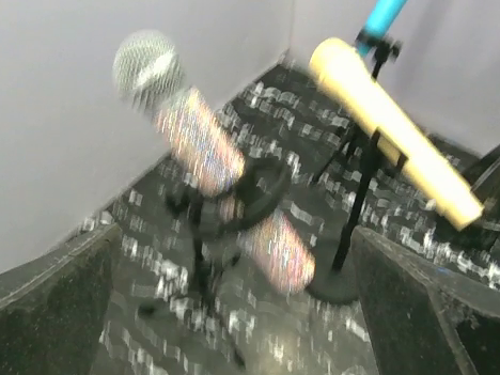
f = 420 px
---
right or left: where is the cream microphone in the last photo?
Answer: Right
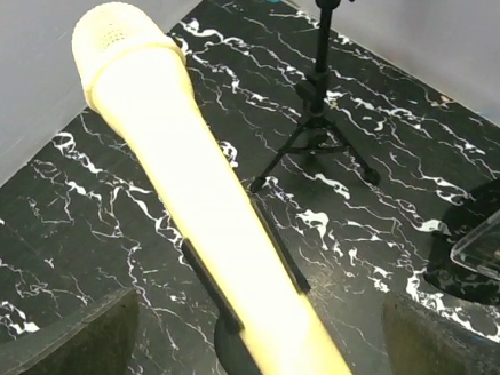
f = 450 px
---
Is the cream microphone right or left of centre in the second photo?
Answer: Left
